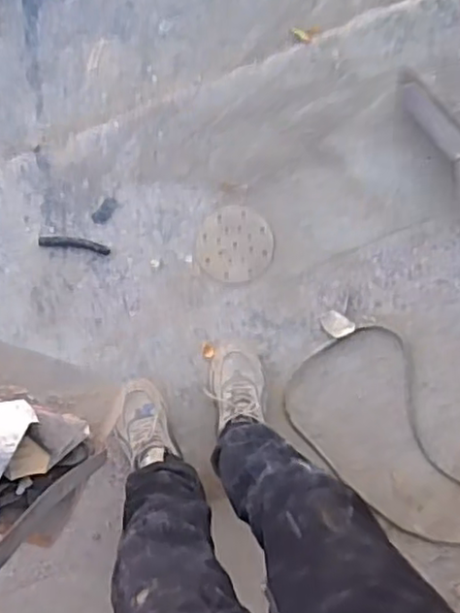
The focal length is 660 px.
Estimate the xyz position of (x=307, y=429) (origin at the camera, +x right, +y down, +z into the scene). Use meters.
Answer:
(0.147, 0.243, 1.300)

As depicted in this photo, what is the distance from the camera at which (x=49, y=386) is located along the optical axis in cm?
101.4

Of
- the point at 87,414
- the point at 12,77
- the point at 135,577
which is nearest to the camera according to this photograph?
the point at 135,577

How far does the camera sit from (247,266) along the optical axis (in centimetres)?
126.4

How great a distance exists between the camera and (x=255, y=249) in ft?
4.142

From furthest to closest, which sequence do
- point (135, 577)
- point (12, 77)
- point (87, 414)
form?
1. point (12, 77)
2. point (87, 414)
3. point (135, 577)

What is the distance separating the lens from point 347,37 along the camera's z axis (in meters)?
1.231

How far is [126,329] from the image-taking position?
4.118ft

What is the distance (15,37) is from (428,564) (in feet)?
4.334

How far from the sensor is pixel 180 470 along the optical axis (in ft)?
3.773

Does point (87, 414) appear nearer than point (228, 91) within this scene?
Yes

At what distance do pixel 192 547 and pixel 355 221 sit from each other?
26.97 inches

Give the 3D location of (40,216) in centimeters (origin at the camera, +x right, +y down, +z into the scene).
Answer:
(-35.0, -16.2, 120.1)

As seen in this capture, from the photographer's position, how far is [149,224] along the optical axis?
4.034 ft

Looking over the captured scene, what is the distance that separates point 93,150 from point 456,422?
2.868 ft

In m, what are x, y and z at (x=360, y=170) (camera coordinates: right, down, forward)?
(0.238, -0.250, 1.267)

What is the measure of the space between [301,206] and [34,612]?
0.982 meters

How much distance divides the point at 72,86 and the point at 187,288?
419 mm

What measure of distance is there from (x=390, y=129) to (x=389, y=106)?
4.1cm

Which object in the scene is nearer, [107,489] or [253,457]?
[253,457]

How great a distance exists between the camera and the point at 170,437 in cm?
125.9

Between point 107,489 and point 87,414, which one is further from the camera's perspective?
point 107,489

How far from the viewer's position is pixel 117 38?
1.198 meters
